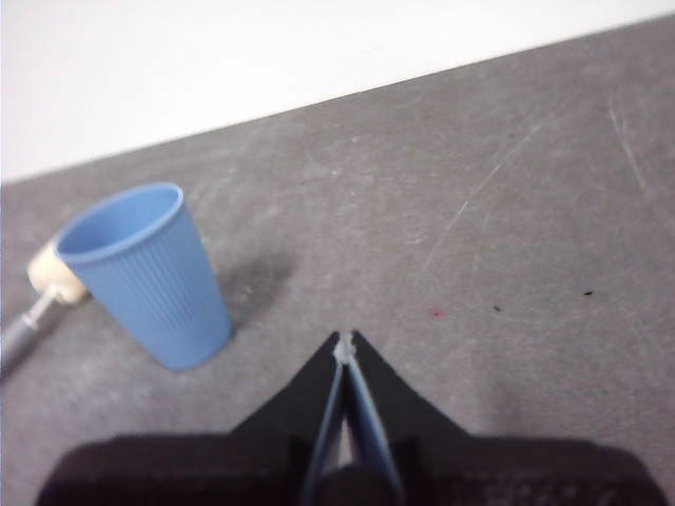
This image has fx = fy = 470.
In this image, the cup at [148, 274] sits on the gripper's left.
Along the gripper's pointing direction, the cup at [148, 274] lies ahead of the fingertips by 5 in.
